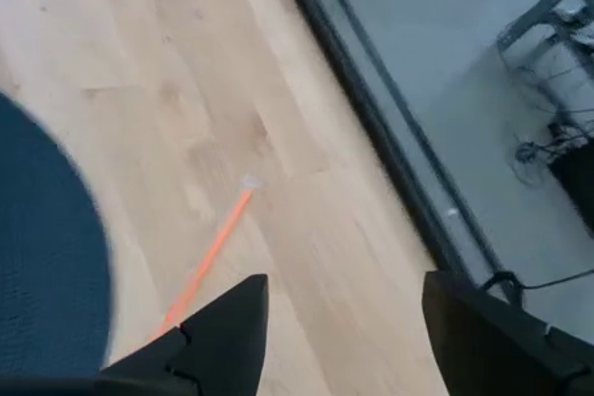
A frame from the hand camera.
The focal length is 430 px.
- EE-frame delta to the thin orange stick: 99mm left, then 111mm down, then 163mm forward
